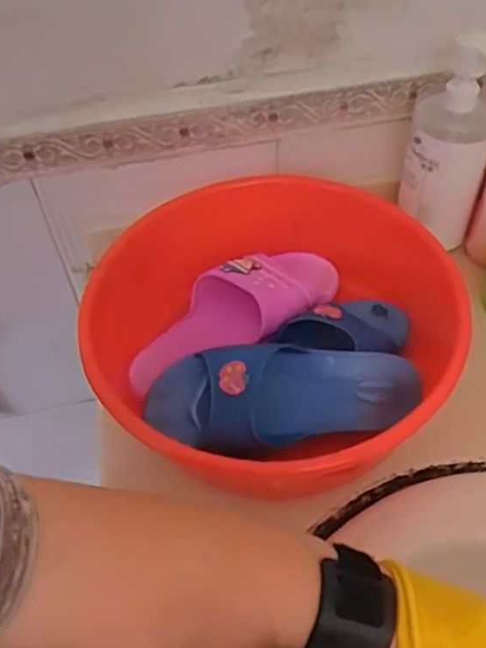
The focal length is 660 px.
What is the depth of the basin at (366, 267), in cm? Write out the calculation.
Edge pixels: (76, 335), (471, 335)
Physical span ~ 35.5 cm
Apparent span = 471 - 76 = 395 px
Depth = focal length * physical span / apparent span = 660 * 35.5 / 395 = 59.3 cm
